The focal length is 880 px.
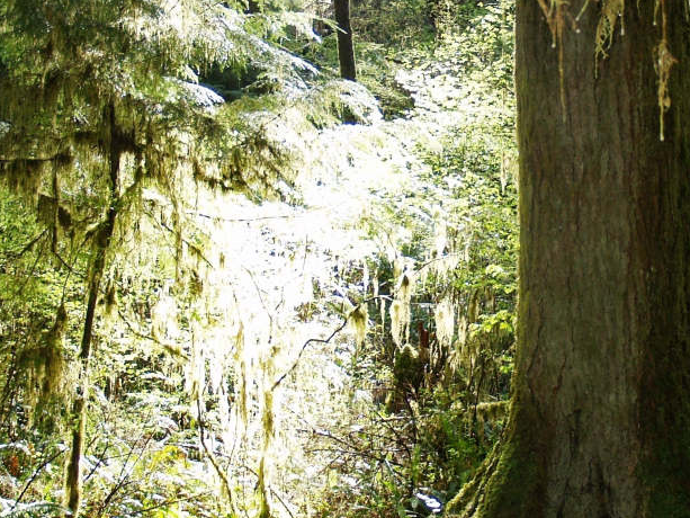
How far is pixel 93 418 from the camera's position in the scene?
6.57 m

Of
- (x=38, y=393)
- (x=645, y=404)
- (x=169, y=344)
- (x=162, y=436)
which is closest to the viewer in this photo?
(x=645, y=404)

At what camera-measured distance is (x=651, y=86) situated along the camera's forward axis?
4201 mm

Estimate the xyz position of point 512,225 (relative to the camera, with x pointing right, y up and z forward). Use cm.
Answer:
(170, 34, 881)

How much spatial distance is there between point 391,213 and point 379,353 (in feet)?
12.8

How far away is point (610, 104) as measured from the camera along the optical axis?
4.21 meters

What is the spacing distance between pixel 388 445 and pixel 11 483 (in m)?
2.87

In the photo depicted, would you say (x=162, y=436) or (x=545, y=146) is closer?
(x=545, y=146)

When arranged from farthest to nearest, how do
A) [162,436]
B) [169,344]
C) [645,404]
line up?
[162,436]
[169,344]
[645,404]

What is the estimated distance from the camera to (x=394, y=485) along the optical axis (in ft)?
21.3

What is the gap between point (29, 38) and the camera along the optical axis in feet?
17.7

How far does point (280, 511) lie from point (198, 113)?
9.99 feet

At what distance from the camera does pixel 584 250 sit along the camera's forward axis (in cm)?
421

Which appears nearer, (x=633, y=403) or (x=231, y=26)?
(x=633, y=403)

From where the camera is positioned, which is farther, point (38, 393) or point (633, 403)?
point (38, 393)

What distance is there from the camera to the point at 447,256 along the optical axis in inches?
307

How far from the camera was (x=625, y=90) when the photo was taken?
4.19m

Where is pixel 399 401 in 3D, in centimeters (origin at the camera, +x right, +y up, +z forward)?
(58, -151, 931)

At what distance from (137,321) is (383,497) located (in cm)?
275

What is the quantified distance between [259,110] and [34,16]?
1.33 metres

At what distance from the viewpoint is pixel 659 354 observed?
4112 millimetres

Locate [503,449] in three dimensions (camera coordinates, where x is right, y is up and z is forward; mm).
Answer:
(813, -977, 4452)

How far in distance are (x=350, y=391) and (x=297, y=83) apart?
2.81 m
